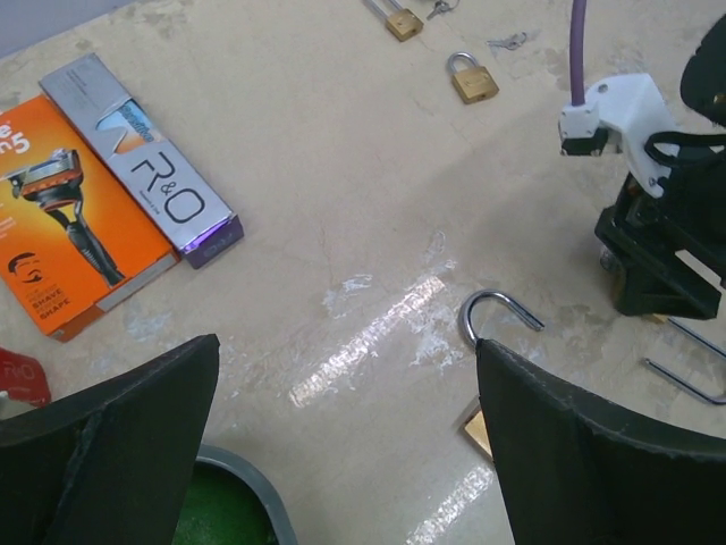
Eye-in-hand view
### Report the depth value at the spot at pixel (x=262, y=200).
Its depth is about 36.8 centimetres.

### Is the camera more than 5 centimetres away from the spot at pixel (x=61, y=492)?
Yes

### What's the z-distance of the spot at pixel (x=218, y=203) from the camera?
About 31.7 centimetres.

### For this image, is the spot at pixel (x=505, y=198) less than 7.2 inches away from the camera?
No

